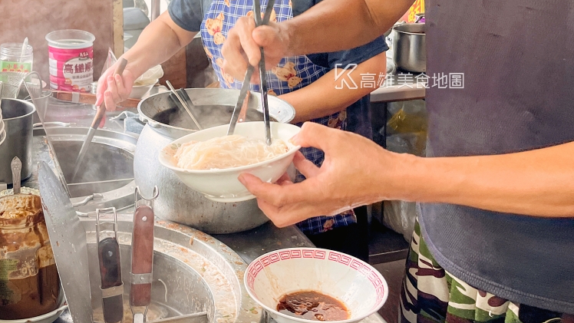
please estimate depth for the white ceramic bowl seen at [229, 177]
95.7 centimeters, roughly.
Would a ruler show the large metal pot seen at [180, 126] as wider than 10 centimeters? Write 1 for yes and 0 for no.
1
How far is the white bowl of noodles seen at [231, 156] from the large metal pot seen at [180, 126]?
About 22.9 centimeters.
Figure out the length of the white bowl of noodles seen at [231, 156].
Probably 16.8 centimeters.
